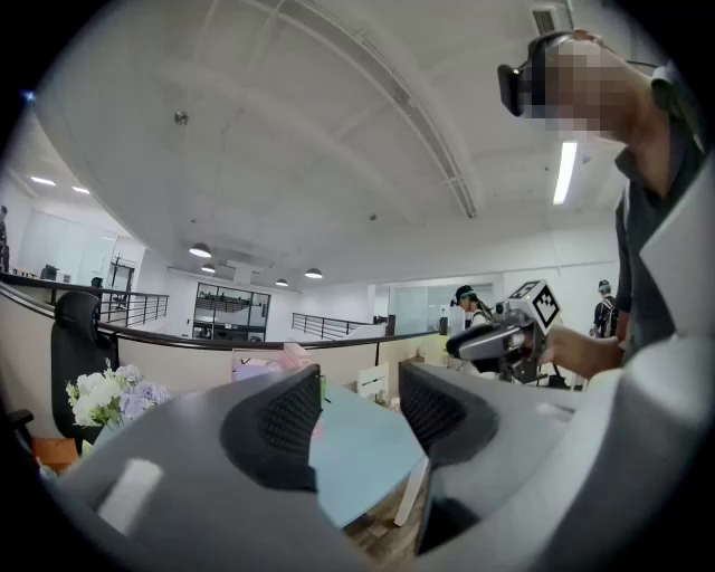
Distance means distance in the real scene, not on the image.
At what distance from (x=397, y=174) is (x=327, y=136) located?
136.9 cm

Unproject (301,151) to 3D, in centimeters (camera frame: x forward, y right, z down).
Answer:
(228.8, -98.4, -219.0)

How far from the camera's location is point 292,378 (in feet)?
0.247

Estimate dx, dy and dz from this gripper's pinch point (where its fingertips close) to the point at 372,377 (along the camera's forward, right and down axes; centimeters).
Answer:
(110.5, 9.1, 69.7)

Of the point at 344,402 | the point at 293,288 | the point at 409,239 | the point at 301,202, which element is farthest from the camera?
the point at 293,288

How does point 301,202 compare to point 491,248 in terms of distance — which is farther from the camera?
point 301,202

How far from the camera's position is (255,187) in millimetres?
2925

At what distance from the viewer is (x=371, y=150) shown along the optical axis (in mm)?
2254

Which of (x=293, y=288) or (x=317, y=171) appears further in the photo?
(x=293, y=288)

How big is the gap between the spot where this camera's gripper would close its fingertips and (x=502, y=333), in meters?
0.216

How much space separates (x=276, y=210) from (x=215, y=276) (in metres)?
4.515

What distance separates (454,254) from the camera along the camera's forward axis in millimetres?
3473

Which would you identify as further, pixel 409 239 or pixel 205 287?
pixel 205 287

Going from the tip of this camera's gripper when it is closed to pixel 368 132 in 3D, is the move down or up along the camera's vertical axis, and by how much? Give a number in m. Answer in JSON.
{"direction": "up", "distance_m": 2.234}

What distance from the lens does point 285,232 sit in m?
4.762

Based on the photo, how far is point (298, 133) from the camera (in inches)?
76.06

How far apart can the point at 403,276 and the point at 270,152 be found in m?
3.912

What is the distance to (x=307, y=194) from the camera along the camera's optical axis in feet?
10.929

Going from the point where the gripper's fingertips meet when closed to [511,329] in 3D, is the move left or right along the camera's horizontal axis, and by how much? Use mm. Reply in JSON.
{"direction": "right", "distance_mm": 218}

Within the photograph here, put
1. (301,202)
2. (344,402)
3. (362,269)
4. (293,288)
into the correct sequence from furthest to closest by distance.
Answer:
(293,288), (362,269), (301,202), (344,402)

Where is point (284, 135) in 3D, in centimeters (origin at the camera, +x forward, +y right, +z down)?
(195.9, -117.0, -227.0)

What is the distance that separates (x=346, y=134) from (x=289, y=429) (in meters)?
2.989

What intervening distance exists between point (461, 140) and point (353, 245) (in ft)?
13.731

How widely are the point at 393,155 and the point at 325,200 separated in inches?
71.17

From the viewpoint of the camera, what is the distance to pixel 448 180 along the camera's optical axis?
2.327 m

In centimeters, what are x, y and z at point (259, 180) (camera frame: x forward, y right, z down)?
(278.0, -202.8, -206.5)

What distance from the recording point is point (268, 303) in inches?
264.24
